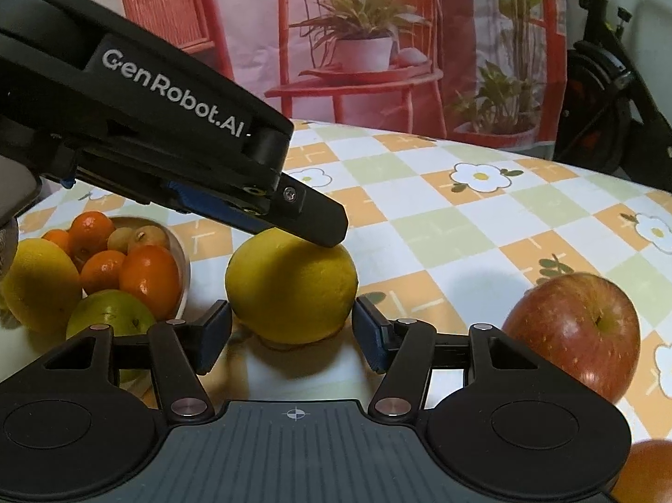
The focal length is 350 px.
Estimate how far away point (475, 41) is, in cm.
72.7
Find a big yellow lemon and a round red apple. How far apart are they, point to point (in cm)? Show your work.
Big yellow lemon: at (292, 285), depth ~ 12.1 cm
Round red apple: at (575, 328), depth ~ 8.1 cm
Difference in the image plane ~ 9.3 cm
Depth difference = 12.1 - 8.1 = 4.0 cm
Straight-line distance = sqrt(difference in the image plane**2 + depth difference**2) = sqrt(9.3**2 + 4.0**2) = 10.1 cm
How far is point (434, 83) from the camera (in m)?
0.787
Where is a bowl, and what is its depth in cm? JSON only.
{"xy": [180, 258], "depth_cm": 19.0}
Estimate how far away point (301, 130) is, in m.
0.414
